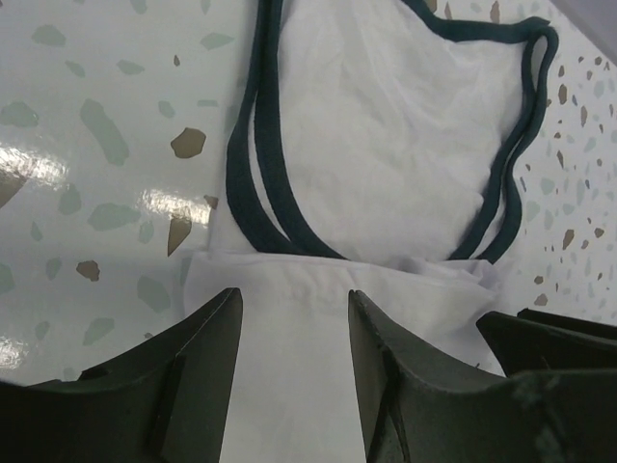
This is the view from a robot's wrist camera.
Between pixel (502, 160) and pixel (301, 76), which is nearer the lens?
Looking at pixel (301, 76) and pixel (502, 160), what sits nearer the lens is pixel (301, 76).

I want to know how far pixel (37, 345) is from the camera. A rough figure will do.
The camera sees pixel (37, 345) at a depth of 17 centimeters.

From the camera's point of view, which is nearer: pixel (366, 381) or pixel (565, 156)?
The nearer to the camera, of pixel (366, 381) and pixel (565, 156), is pixel (366, 381).

